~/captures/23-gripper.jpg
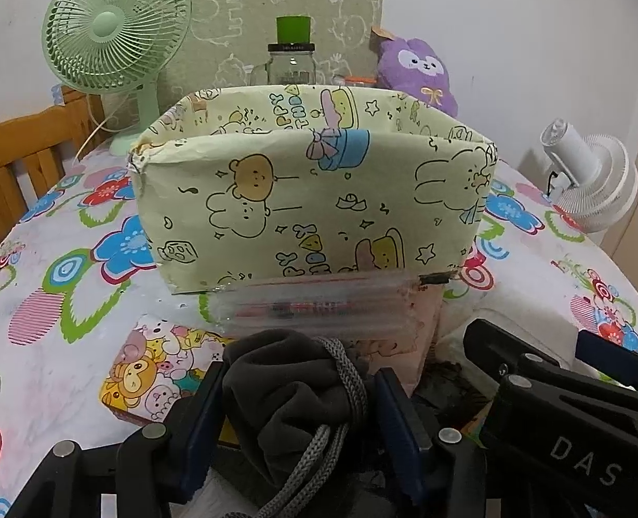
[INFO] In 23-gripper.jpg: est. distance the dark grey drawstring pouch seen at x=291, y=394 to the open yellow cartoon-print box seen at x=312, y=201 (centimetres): 9.4
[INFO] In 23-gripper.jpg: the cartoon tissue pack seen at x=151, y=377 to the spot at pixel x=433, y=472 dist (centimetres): 11.3
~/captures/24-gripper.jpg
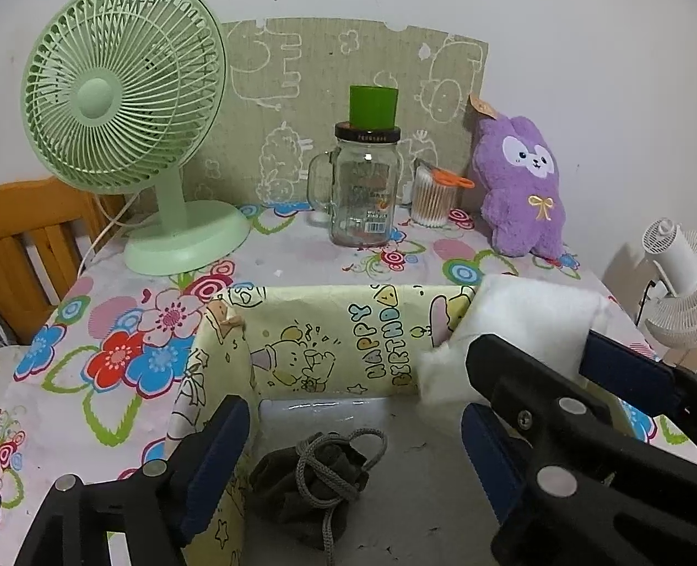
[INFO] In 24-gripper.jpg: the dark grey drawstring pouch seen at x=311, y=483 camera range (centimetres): 13.8
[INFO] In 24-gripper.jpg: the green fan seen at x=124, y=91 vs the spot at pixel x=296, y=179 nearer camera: green fan seen at x=124, y=91
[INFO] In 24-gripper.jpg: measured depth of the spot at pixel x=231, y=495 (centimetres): 13.2
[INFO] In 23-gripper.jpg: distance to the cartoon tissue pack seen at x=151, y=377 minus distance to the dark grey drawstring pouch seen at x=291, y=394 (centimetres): 2.2
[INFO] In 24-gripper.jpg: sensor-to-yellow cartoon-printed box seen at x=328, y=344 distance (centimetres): 18.2
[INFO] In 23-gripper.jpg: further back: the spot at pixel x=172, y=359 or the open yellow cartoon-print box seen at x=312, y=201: open yellow cartoon-print box seen at x=312, y=201
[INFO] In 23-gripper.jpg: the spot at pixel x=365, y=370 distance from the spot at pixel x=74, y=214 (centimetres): 33.6
